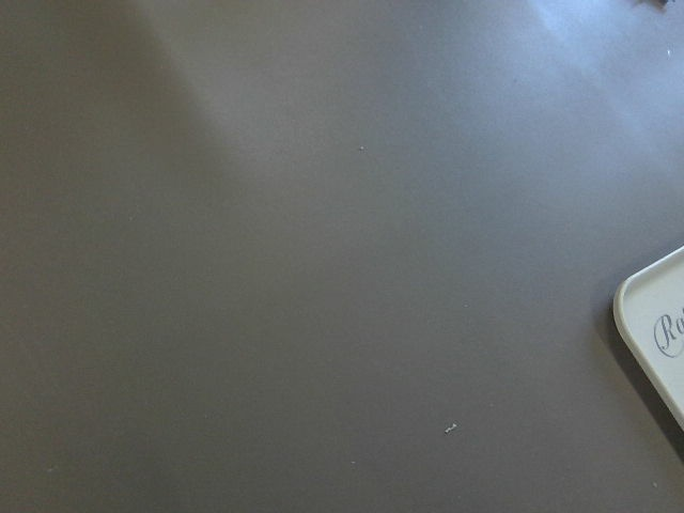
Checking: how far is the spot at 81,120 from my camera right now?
11.9 inches.
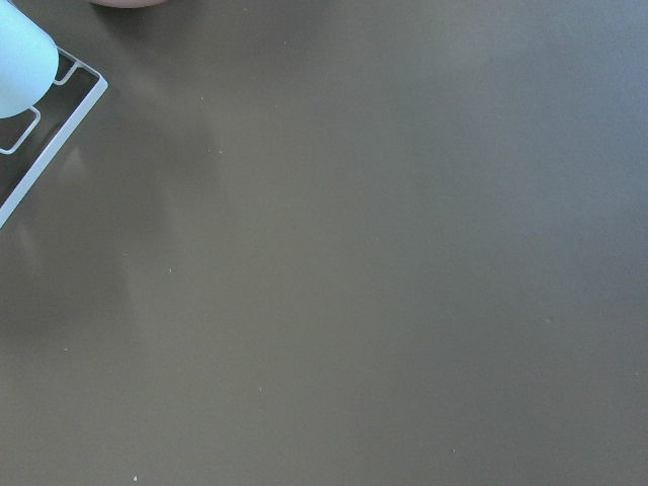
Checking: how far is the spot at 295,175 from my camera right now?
16.1 inches.
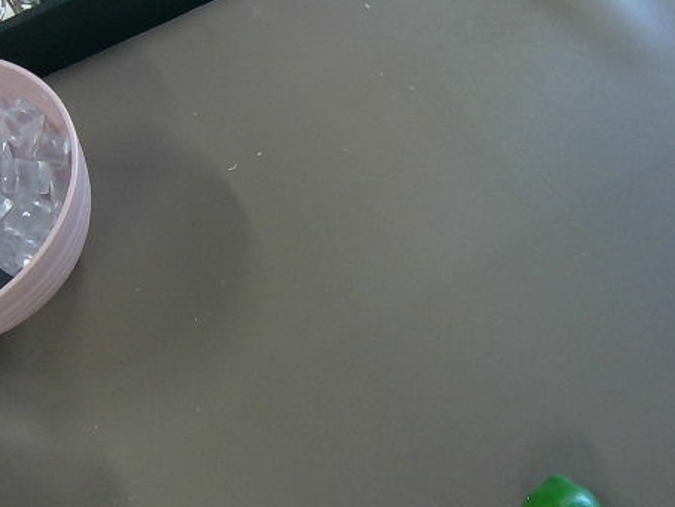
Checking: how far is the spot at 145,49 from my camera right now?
22.9 inches.
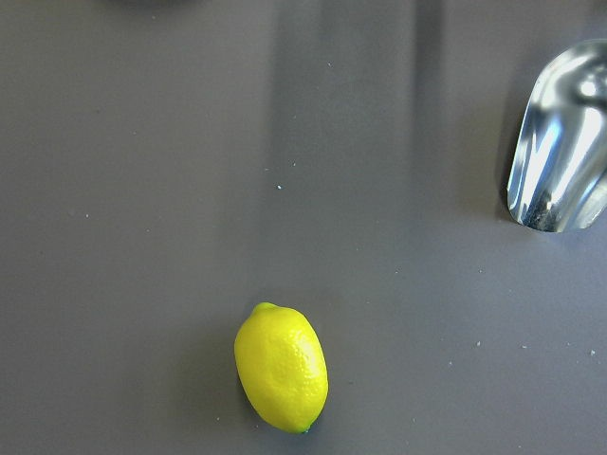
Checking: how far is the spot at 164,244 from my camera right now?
14.6 inches.
